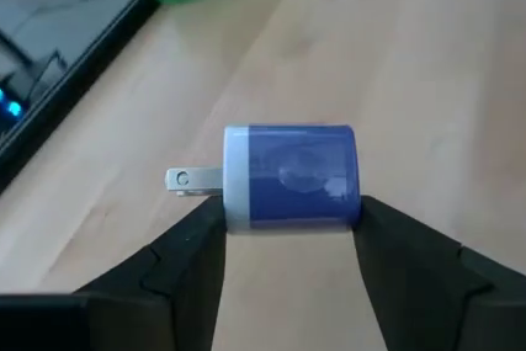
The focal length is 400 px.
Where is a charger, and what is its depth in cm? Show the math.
Position in the image: (287, 177)
Edge pixels: (262, 126), (262, 228)
Size in the image = 228 − 126 = 102 px
Physical size ≈ 2.6 cm
Distance from the camera = focal length × physical size / size in the image = 400 × 2.6 / 102 = 10.2 cm
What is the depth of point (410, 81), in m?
0.181
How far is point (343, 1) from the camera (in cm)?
25.0
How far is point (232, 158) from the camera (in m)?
0.099
